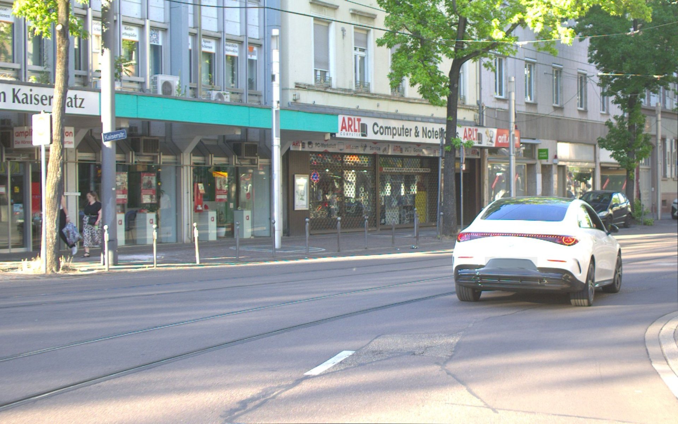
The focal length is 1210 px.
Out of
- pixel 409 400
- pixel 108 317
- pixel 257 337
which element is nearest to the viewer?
pixel 409 400

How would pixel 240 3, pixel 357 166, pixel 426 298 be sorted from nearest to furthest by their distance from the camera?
pixel 426 298
pixel 240 3
pixel 357 166

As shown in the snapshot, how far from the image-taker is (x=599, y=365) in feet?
36.3

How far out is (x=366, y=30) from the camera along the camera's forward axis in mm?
43380

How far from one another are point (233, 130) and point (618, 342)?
22726 millimetres

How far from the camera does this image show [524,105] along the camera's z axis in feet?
178

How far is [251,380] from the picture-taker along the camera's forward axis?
9.92m

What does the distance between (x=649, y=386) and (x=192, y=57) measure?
26818mm

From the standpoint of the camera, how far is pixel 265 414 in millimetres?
8531

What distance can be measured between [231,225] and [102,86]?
329 inches

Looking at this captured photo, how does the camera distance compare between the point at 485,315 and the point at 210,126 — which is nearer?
the point at 485,315

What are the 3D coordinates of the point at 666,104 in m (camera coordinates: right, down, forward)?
(16.84, -5.22, 61.72)

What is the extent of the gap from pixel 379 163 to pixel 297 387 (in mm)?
34349

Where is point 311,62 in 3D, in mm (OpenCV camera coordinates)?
(-837, -4795, 40132)

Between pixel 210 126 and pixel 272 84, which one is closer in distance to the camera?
pixel 210 126

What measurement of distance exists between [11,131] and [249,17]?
1085 centimetres

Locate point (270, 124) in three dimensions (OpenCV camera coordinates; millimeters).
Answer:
(-1884, -2351, 34374)

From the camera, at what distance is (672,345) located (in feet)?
40.9

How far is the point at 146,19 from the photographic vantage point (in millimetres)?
34008

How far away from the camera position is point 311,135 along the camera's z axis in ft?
126

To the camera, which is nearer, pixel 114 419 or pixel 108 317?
pixel 114 419

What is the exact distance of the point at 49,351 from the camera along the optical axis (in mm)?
11718

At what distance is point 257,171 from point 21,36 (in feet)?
35.9
